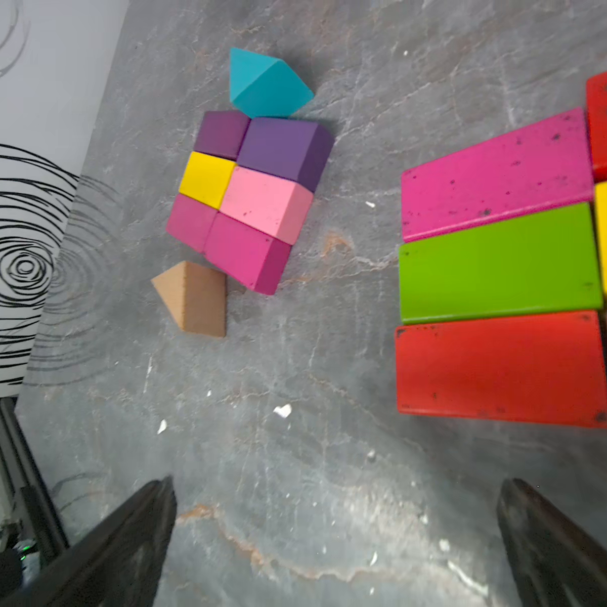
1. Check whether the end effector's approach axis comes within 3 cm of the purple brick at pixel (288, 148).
No.
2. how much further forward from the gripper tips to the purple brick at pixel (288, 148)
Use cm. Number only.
13.5
